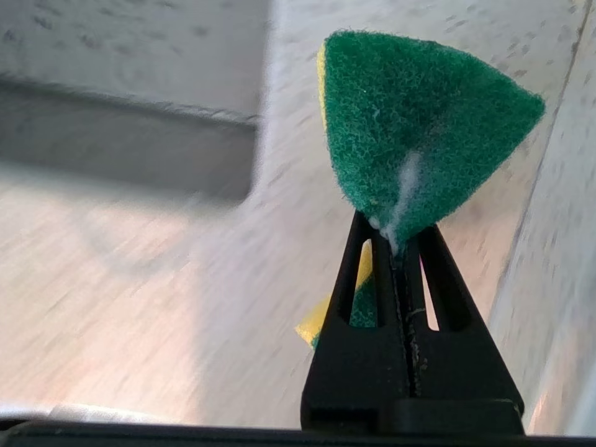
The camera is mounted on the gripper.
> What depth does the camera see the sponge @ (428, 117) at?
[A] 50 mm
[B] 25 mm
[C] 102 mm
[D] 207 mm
C
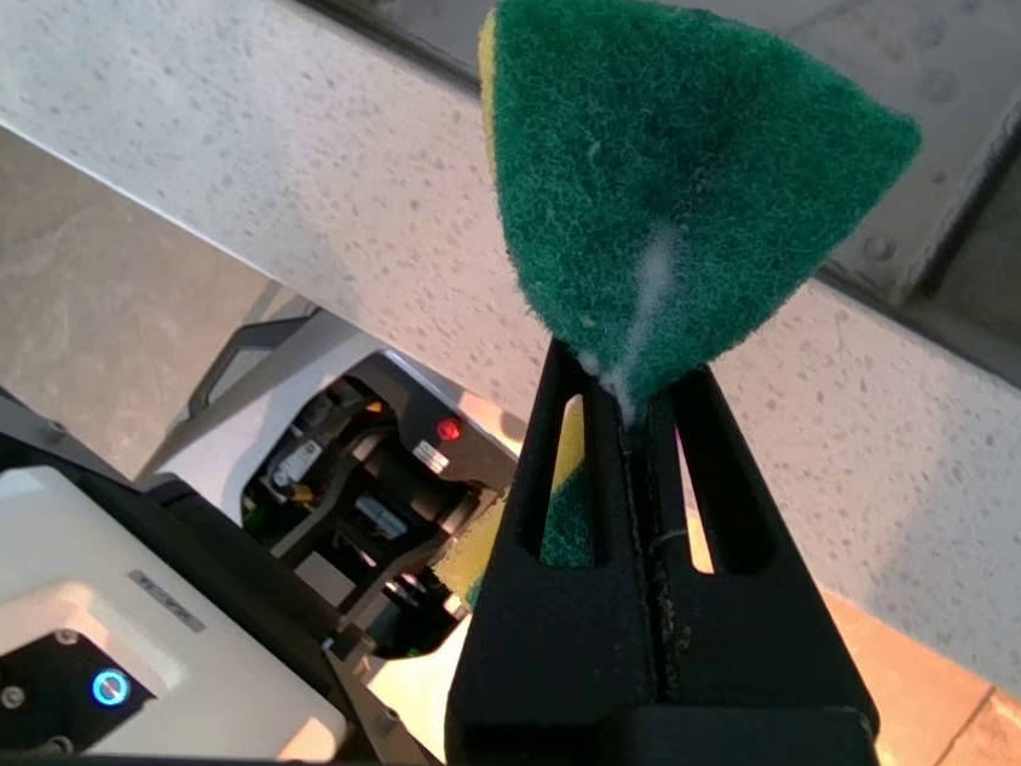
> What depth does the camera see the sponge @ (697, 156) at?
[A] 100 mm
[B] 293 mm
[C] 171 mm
A
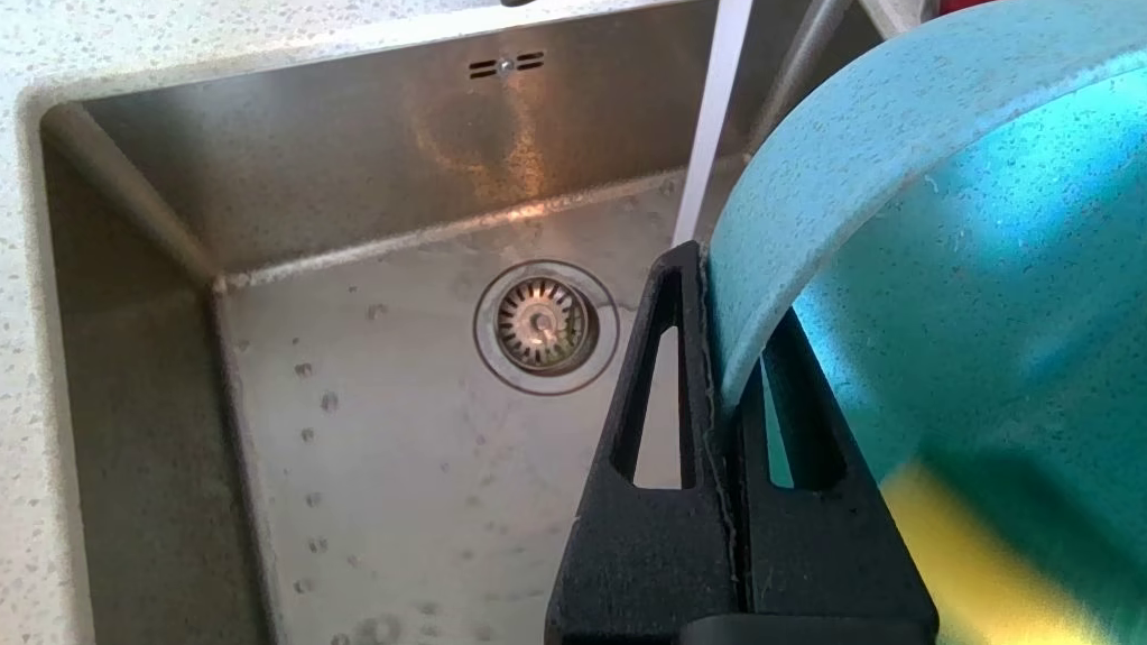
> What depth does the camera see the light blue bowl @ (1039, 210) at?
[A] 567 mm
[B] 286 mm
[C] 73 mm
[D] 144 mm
D
